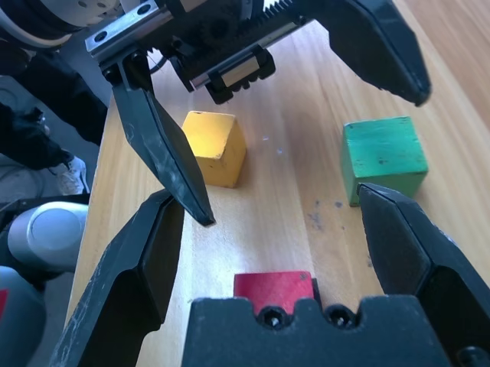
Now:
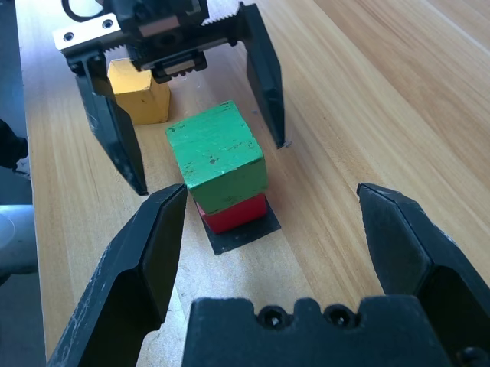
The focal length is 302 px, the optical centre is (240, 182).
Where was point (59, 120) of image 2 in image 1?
[130, 156]
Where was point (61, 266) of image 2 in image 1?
hidden
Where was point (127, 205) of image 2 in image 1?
hidden
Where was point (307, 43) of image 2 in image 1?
[424, 126]
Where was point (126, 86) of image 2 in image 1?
[198, 146]
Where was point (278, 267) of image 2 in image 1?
out of view
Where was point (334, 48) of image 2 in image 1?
[461, 141]
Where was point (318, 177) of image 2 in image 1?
hidden
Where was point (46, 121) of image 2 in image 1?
[119, 154]
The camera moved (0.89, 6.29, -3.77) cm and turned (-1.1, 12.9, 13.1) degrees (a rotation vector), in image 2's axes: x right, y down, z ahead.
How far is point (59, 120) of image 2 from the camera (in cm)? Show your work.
In image 1: (130, 156)
Lens distortion: small
Corrected for the turn = (130, 156) rotated by (1.1, -12.9, -13.1) degrees = (41, 184)
Disparity in y = 184 − 120 = 64 px
Pixels from centre = 184 − 182 = 2 px
Depth = (focal length × move down − pixels from centre × move ahead) ÷ disparity = (302 × 6.29 − 2 × (-3.77)) ÷ 64 = (1899.58 − (-7.54)) ÷ 64 = 1907.12 ÷ 64 = 29.8 cm
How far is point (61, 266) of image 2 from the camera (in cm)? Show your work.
In image 1: hidden, so can't triangulate
Depth ≈ 22.6 cm
